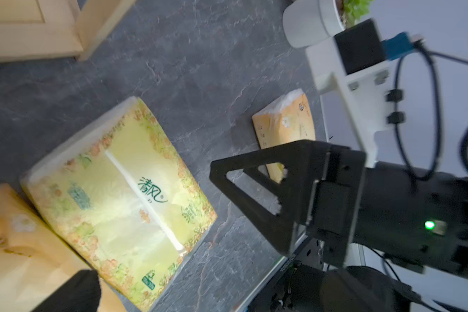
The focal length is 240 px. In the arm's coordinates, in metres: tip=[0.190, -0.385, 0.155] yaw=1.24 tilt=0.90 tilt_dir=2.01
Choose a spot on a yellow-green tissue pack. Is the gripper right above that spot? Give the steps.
Yellow-green tissue pack: pixel (115, 192)
Spot straight below the gripper: (116, 238)
Offset right in the picture ≈ -0.001 m
Offset up in the picture ≈ 0.029 m
Picture right, in the arm's axes = (cos(yaw), sin(yaw)) = (cos(1.24), sin(1.24)) = (0.325, 0.946)
Picture up, in the arm's axes = (-sin(yaw), cos(yaw)) = (-0.946, 0.325)
Move = offset right × picture right + offset up × picture up = -0.001 × (0.325, 0.946) + 0.029 × (-0.946, 0.325) = (-0.028, 0.008) m
Target = tip + move = (0.190, -0.385) + (-0.028, 0.008) = (0.162, -0.377) m
Length of the move = √((-0.028)² + 0.008²) = 0.029 m
Lined up (within 0.02 m)? 0.029 ≥ 0.02, so no
